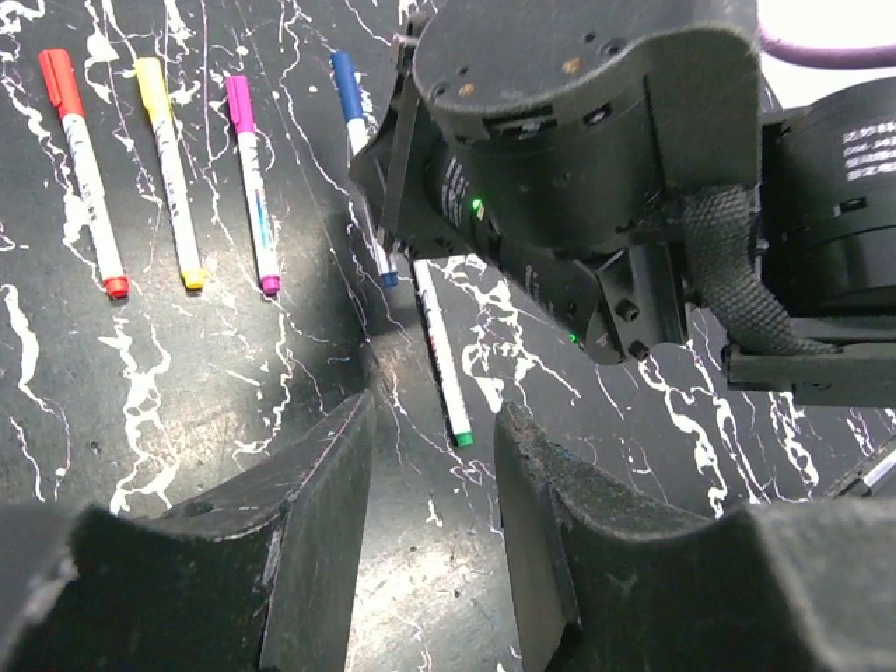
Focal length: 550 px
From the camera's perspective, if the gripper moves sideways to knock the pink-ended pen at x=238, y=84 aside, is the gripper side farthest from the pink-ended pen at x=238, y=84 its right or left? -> Right.
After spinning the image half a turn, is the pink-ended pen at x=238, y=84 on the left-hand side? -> No.
